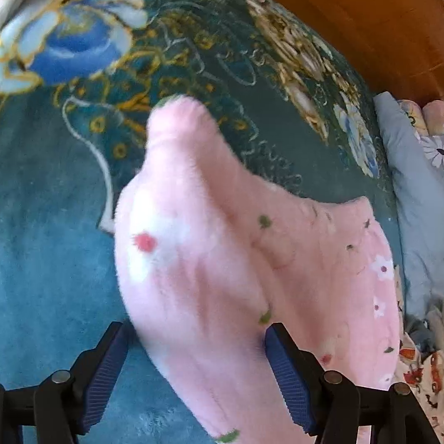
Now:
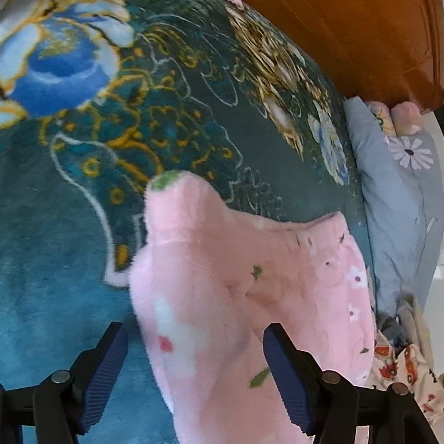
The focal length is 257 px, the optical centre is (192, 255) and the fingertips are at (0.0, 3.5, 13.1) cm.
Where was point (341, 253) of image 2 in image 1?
[366, 239]
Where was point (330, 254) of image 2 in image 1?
[353, 236]
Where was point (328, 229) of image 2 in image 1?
[351, 210]
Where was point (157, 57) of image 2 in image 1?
[171, 38]
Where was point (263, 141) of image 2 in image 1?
[282, 120]
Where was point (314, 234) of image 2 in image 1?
[334, 211]
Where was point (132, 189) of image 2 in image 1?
[137, 145]
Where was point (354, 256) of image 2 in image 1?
[380, 244]
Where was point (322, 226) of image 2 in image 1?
[344, 207]
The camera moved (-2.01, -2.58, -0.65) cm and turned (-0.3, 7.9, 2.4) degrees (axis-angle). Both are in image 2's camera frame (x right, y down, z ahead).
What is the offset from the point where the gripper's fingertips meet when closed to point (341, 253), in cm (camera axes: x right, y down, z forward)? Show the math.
In image 1: (366, 239)
Lens distortion: too large to triangulate
Depth by eye ≈ 27.6 cm
Right of the camera ≈ 18.2 cm
Down from the camera ≈ -0.3 cm
From the fingertips = (right, down, depth) - fingertips = (18.2, -0.3, 27.6) - (0.0, 3.5, 13.1) = (18.2, -3.8, 14.5) cm
Between the fingers? no
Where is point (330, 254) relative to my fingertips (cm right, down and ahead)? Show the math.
In image 1: (353, 236)
Lens distortion: too large to triangulate
Depth by eye ≈ 26.0 cm
Right of the camera ≈ 15.6 cm
Down from the camera ≈ -0.2 cm
From the fingertips = (right, down, depth) - fingertips = (15.6, -0.2, 26.0) - (0.0, 3.5, 13.1) = (15.6, -3.7, 12.9) cm
Between the fingers? no
